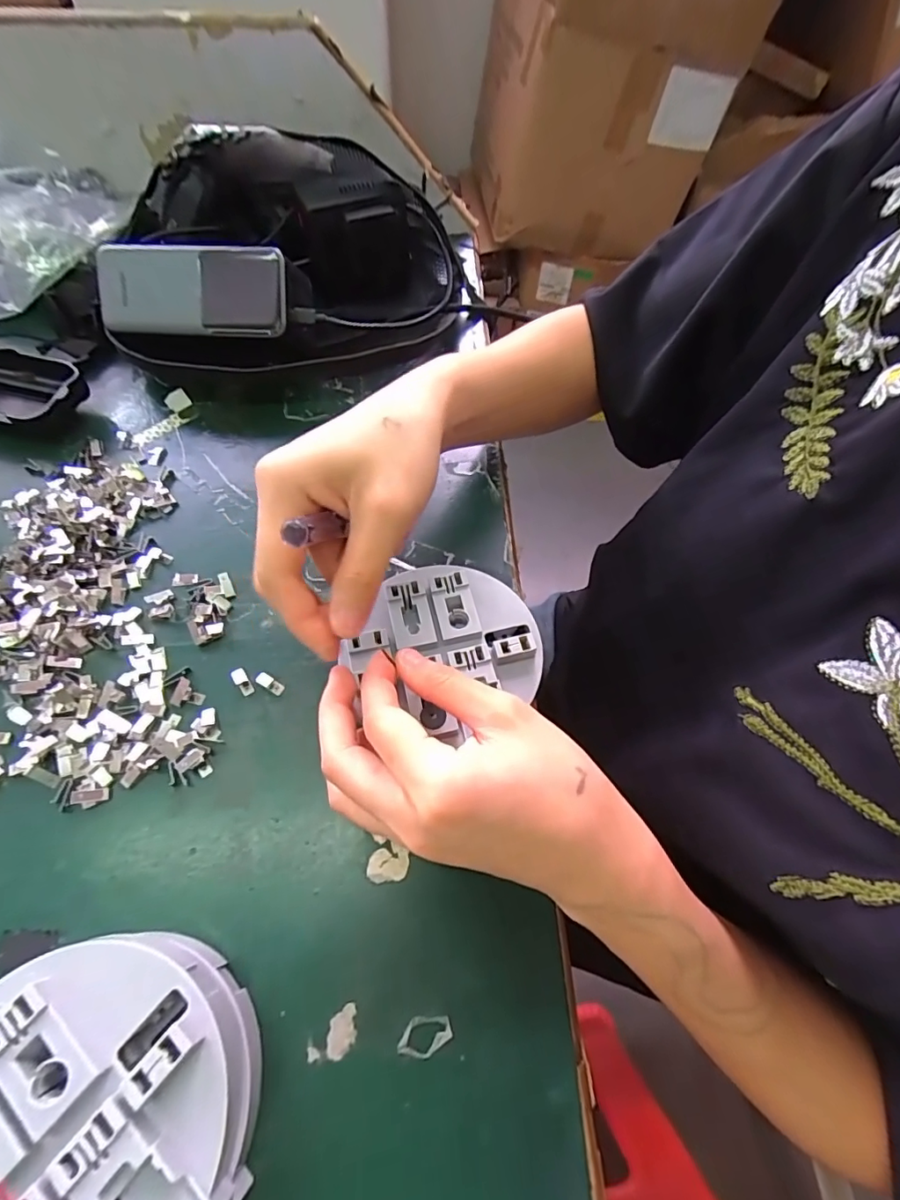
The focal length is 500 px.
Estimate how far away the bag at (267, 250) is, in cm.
36.6
